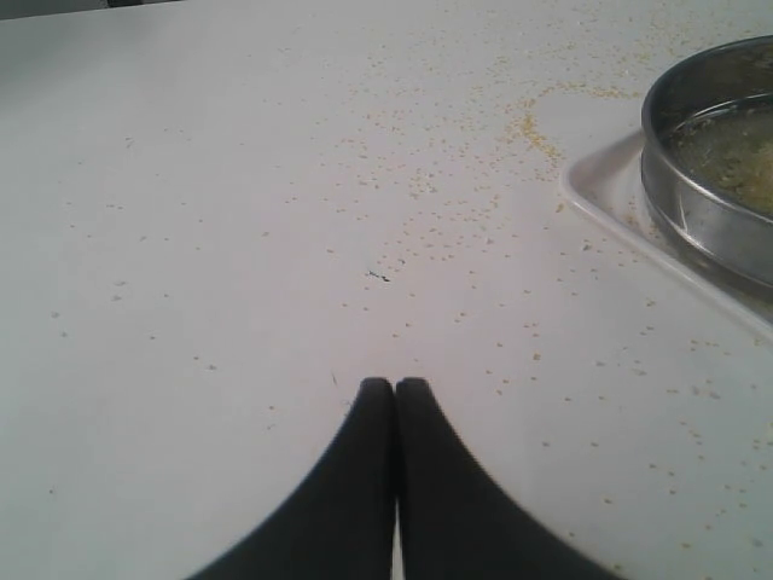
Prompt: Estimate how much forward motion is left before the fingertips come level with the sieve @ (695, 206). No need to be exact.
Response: 17 centimeters.

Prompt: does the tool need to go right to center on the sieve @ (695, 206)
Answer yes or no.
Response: yes

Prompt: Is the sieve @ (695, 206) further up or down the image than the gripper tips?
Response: Up.

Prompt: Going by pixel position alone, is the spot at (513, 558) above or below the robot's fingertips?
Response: Below.

